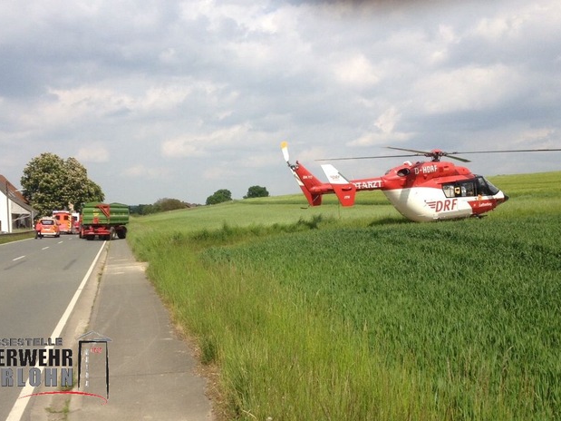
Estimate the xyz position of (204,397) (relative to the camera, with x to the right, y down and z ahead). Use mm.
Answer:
(-763, 1875, 5345)

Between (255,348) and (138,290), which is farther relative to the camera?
(138,290)

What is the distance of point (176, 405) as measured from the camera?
5166 millimetres

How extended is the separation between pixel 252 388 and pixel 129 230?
152ft

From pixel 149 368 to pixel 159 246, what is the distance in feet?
52.8

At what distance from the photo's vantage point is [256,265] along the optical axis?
13.0 metres

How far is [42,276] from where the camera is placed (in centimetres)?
1630

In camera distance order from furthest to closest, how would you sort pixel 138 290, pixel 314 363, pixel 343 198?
pixel 343 198
pixel 138 290
pixel 314 363

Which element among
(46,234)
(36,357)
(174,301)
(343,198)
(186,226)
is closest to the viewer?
(36,357)

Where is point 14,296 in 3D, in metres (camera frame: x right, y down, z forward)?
(-6.03, 1.95, 12.05)

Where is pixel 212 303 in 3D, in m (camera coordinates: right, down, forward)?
(-1.04, 1.42, 8.17)

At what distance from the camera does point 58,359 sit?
268 inches

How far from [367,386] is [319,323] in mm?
2073

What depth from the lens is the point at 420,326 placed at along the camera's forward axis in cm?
618

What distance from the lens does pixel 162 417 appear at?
4.86 m

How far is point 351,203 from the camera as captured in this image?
2572 centimetres

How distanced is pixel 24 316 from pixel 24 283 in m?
5.42

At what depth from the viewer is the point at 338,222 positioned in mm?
30786

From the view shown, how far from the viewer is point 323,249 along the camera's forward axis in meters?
15.3

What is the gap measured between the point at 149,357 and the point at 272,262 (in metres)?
6.48

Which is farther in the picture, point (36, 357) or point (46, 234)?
point (46, 234)

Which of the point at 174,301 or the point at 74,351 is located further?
the point at 174,301

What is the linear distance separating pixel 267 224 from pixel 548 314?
2590cm
